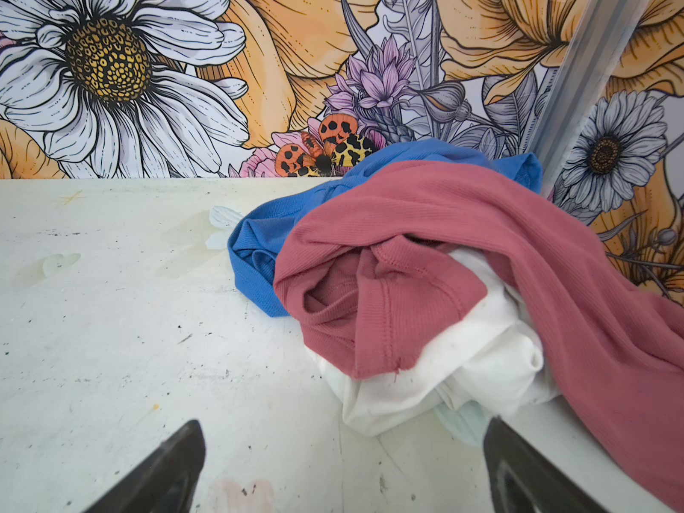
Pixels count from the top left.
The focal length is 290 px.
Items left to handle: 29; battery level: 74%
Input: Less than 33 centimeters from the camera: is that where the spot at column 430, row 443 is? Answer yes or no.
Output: Yes
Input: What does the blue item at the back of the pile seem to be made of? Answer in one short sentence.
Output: It seems to be made of soft fabric.
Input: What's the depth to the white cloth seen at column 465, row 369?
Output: 14.5 centimeters
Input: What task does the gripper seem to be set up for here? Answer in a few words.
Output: Sorting or folding laundry
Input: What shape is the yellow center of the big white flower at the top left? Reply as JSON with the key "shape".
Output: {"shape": "round"}
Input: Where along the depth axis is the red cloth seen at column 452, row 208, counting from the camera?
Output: 16.1 centimeters
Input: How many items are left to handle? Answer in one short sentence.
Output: There are 29 items left to handle.
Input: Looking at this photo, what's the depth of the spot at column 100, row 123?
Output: 40.1 centimeters
